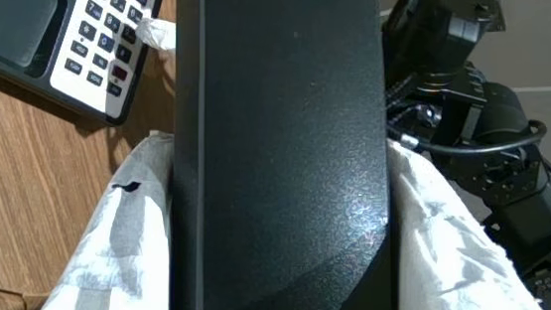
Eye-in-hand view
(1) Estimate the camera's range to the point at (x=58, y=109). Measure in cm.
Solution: 45.7 cm.
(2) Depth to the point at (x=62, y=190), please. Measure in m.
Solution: 0.459 m from the camera.
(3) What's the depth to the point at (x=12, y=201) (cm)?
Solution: Around 41.7 cm.
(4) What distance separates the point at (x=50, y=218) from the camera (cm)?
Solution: Depth: 44.6 cm.
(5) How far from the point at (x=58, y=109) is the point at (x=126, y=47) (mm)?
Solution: Best guess: 67 mm.
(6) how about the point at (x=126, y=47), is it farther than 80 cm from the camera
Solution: No
